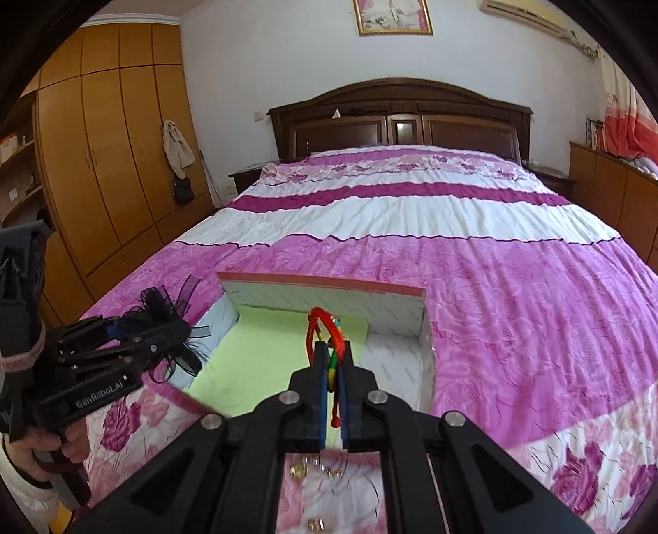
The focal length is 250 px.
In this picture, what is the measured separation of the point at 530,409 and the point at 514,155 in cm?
191.9

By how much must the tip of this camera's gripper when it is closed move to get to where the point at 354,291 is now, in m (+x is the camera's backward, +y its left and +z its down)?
(-0.140, -0.025, -0.030)

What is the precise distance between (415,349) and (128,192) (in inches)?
85.40

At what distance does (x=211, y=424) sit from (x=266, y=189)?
1.210 metres

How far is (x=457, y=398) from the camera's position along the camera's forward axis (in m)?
0.213

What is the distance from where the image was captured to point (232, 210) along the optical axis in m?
0.879

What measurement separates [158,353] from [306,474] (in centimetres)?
16.5

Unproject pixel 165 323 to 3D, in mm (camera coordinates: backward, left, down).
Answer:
(-164, 127, 29)

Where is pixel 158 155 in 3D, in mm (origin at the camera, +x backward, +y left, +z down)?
(-1578, 1473, -1123)

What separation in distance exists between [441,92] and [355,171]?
3.532ft

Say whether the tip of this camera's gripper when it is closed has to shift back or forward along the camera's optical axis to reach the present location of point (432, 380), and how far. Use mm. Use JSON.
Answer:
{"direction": "forward", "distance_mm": 68}

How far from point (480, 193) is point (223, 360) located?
35.16 inches

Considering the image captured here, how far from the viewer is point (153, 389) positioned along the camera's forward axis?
266 millimetres

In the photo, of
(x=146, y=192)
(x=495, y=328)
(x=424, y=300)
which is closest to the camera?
(x=424, y=300)

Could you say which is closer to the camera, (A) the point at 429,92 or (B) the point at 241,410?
(B) the point at 241,410

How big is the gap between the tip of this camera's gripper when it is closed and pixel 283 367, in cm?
18.0

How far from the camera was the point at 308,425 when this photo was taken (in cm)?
6.9

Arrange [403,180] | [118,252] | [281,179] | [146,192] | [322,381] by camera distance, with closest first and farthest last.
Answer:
[322,381] → [403,180] → [281,179] → [118,252] → [146,192]

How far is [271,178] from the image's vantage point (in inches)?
49.63

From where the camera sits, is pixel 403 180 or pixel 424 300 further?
pixel 403 180

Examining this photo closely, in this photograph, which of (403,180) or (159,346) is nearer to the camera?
(159,346)

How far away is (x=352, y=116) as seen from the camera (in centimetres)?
154.4

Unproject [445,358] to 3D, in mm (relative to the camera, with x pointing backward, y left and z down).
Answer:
(-256, -131, 82)

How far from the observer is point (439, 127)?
4.574ft

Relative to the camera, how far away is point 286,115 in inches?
65.61

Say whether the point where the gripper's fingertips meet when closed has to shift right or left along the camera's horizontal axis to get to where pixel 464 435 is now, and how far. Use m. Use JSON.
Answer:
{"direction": "right", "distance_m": 0.039}

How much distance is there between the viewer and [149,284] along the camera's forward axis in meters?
0.509
